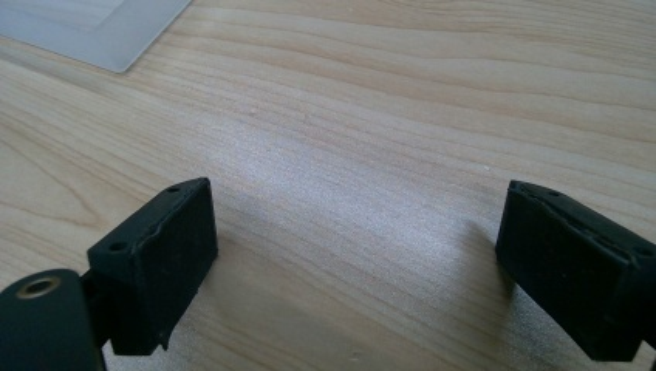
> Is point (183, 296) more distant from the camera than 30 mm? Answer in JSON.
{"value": true}
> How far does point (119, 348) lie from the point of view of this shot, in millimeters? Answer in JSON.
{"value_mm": 62}
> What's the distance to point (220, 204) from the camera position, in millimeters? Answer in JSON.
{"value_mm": 108}
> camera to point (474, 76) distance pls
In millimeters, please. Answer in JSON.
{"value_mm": 131}
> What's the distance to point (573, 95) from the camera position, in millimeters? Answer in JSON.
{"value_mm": 128}
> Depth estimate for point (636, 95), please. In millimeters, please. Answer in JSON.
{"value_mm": 128}
